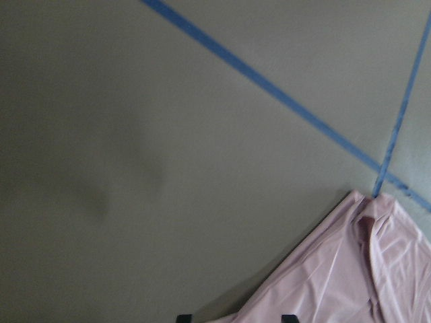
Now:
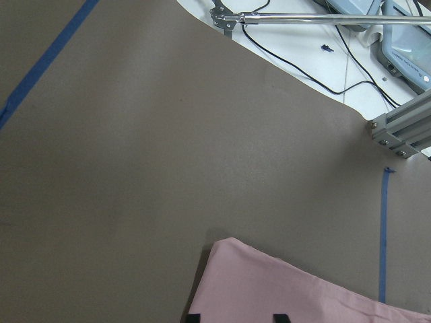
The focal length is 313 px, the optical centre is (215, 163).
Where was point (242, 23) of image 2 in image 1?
out of view
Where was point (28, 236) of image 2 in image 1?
out of view
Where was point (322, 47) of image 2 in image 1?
out of view
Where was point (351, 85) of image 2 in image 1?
out of view
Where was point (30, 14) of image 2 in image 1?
out of view
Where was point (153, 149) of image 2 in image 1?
out of view
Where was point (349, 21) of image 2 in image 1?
out of view
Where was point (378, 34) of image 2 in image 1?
out of view
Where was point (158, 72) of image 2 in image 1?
out of view
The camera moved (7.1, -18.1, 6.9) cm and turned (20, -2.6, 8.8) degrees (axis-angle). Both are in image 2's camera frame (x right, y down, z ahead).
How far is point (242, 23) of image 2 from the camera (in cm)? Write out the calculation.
Same point in image 1: out of view, so can't triangulate
Estimated depth ~ 52.9 cm
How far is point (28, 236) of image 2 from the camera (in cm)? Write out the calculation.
Same point in image 1: out of view, so can't triangulate
Estimated depth ~ 22.1 cm
